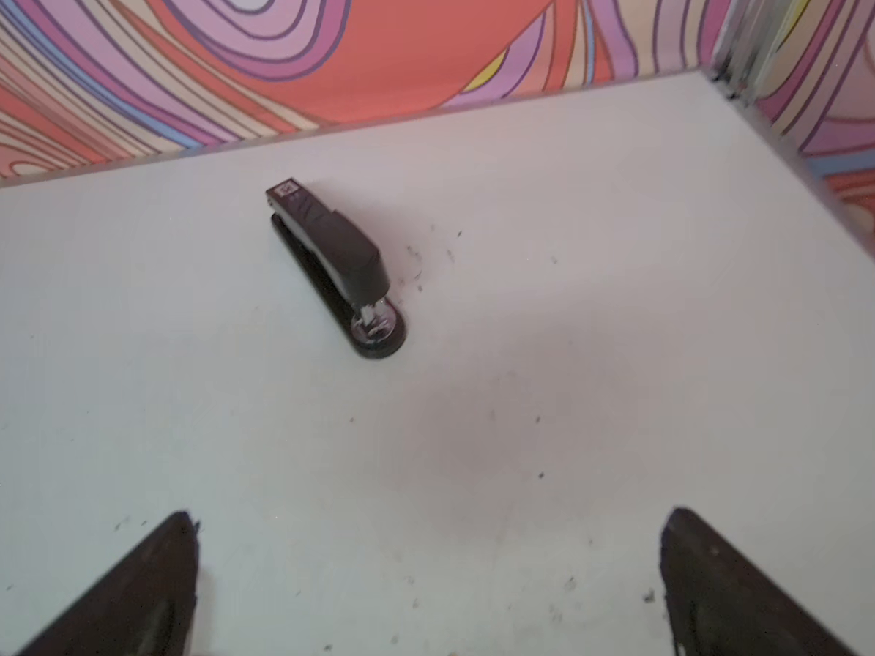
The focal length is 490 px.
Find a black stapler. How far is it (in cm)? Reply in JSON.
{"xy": [335, 252], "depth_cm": 28.6}
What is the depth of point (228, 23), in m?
0.42
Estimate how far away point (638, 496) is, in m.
0.25
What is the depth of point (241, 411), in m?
0.30
